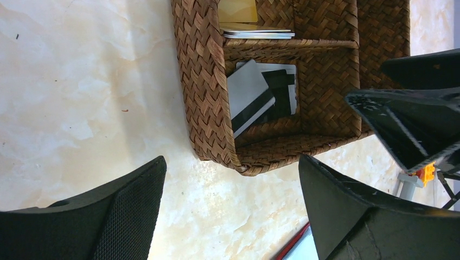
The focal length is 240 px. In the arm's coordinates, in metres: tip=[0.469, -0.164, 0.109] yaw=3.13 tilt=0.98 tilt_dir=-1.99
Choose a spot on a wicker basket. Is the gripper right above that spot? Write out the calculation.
Wicker basket: pixel (325, 125)
Where the gripper would land: (187, 150)
Offset right in the image ~ 0.147 m
Offset up in the image ~ 0.025 m
Image right, in the arm's axes = (cos(yaw), sin(yaw)) = (cos(3.13), sin(3.13)) = (-1.000, 0.012)
Image up, in the arm's axes = (-sin(yaw), cos(yaw)) = (-0.012, -1.000)
Move = offset right * image right + offset up * image up = 0.147 * (-1.000, 0.012) + 0.025 * (-0.012, -1.000) = (-0.147, -0.023) m
Target = tip + move = (0.469, -0.164) + (-0.147, -0.023) = (0.322, -0.187) m
Length of the move = sqrt((-0.147)**2 + (-0.023)**2) = 0.149 m
Lined up (within 0.02 m)? 0.149 >= 0.02, so no
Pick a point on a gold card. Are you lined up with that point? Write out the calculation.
Gold card: pixel (237, 10)
Where the gripper would land: (187, 150)
Offset right in the image ~ 0.047 m
Offset up in the image ~ 0.141 m
Image right, in the arm's axes = (cos(yaw), sin(yaw)) = (cos(3.13), sin(3.13)) = (-1.000, 0.012)
Image up, in the arm's axes = (-sin(yaw), cos(yaw)) = (-0.012, -1.000)
Move = offset right * image right + offset up * image up = 0.047 * (-1.000, 0.012) + 0.141 * (-0.012, -1.000) = (-0.049, -0.140) m
Target = tip + move = (0.469, -0.164) + (-0.049, -0.140) = (0.420, -0.304) m
Length of the move = sqrt((-0.049)**2 + (-0.140)**2) = 0.148 m
Lined up (within 0.02 m)? 0.148 >= 0.02, so no
